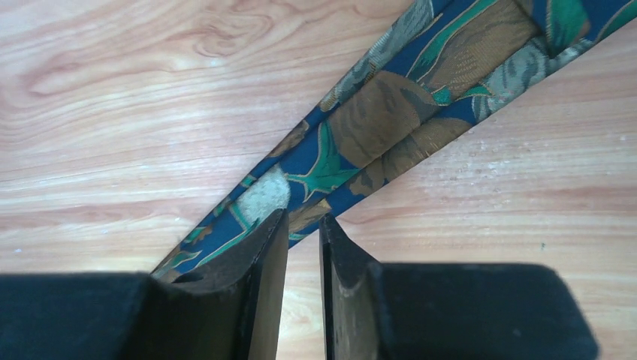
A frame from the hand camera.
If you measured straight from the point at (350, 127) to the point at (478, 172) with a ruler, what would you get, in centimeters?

approx. 6.9 cm

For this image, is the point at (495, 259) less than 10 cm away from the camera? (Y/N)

N

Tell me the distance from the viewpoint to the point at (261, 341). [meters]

approx. 0.089 m

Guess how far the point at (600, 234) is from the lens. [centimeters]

approx. 16.0 cm

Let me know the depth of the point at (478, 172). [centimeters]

approx. 16.3 cm

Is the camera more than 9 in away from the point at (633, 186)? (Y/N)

N

